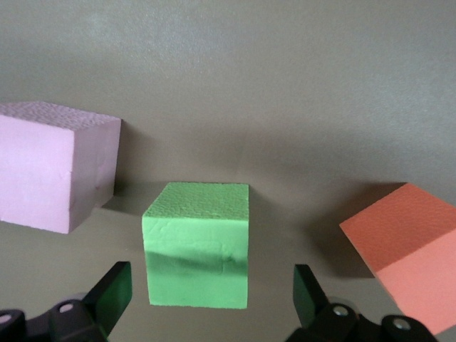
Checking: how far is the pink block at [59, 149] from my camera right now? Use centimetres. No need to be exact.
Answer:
around 14 cm
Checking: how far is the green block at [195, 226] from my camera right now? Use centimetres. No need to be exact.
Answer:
around 15 cm
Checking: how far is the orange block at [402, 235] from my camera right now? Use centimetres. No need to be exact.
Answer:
around 17 cm
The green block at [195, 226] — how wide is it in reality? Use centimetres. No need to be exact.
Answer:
around 6 cm
